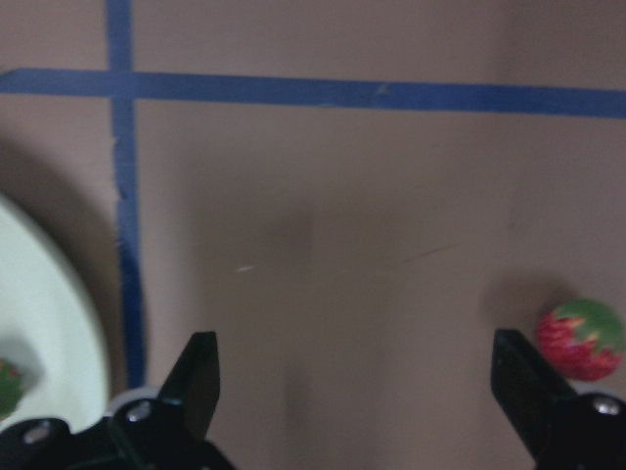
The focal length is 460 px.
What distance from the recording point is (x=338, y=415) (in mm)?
209

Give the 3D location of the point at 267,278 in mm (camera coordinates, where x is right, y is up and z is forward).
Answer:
(-22, -19, 191)

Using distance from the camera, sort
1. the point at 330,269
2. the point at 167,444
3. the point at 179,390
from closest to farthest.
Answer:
the point at 167,444 → the point at 179,390 → the point at 330,269

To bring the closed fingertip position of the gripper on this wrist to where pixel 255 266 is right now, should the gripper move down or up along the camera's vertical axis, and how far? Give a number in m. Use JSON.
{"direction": "up", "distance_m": 0.025}

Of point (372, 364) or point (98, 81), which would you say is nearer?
point (98, 81)

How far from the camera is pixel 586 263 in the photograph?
18.5 centimetres

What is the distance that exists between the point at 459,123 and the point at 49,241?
16.9 cm

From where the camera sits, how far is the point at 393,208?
18.0 centimetres

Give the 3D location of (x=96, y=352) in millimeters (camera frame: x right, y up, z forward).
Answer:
(-97, -51, 197)

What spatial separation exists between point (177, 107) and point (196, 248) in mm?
56

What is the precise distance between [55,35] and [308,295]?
0.136 m

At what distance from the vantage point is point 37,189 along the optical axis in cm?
18.0

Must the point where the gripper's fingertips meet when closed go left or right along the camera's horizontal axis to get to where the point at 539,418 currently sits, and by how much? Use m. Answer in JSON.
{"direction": "right", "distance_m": 0.042}

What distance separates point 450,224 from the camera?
0.182m

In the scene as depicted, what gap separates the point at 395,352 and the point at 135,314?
4.47 inches

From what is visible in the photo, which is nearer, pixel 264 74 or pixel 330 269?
pixel 264 74

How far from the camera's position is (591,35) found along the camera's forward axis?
0.160m

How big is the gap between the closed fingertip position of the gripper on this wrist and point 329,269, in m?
0.039

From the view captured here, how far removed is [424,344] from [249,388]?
0.080m

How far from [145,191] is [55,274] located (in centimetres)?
5.3

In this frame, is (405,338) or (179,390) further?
(405,338)

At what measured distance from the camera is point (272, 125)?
172 millimetres

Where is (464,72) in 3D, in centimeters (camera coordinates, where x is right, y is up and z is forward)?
(5.2, 5.8, 16.5)

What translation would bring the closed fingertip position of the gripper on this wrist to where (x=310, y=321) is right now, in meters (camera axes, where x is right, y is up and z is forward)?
(-0.016, 0.001, 0.037)

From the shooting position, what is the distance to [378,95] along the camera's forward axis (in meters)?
0.168

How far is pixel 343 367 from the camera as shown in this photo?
20.2 centimetres

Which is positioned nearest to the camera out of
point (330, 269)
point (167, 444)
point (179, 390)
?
point (167, 444)
